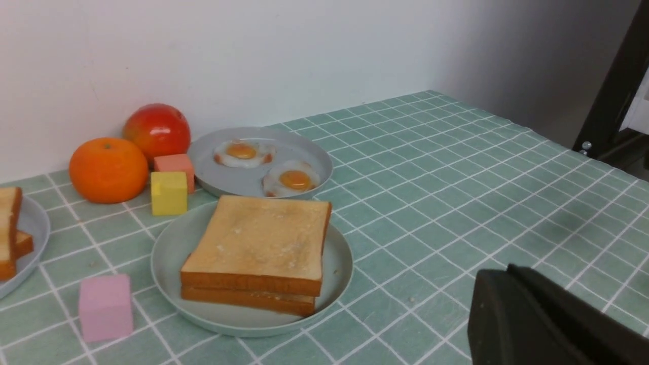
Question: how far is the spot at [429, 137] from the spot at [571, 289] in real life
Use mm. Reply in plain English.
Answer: The actual distance between the spot at [571, 289] and the spot at [429, 137] is close to 388 mm.

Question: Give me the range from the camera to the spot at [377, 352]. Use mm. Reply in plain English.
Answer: Seen from the camera, the spot at [377, 352] lies at a depth of 386 mm.

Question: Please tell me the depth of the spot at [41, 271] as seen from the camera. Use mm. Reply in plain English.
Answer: The spot at [41, 271] sits 404 mm from the camera.

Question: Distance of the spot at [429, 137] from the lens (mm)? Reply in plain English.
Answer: The picture puts the spot at [429, 137] at a depth of 817 mm.

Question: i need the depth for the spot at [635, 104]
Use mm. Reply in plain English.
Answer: From where the picture was taken, the spot at [635, 104] is about 861 mm away.

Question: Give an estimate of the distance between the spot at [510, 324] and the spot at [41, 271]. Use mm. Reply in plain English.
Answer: The distance from the spot at [510, 324] to the spot at [41, 271] is 427 mm.

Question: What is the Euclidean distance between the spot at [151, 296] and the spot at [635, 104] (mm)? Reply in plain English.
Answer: Going straight from the spot at [151, 296] to the spot at [635, 104] covers 900 mm.

